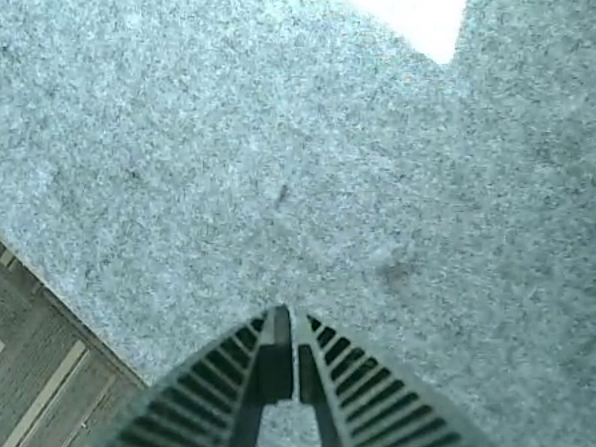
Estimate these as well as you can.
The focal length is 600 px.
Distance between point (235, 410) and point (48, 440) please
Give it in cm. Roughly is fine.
approximately 123 centimeters
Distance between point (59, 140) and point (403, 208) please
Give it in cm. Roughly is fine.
approximately 19 centimeters
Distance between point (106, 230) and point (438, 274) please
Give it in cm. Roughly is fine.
approximately 17 centimeters
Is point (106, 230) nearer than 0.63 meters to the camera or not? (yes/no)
yes
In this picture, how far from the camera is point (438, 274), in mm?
approximately 263 millimeters
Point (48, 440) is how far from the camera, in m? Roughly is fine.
approximately 1.18 meters
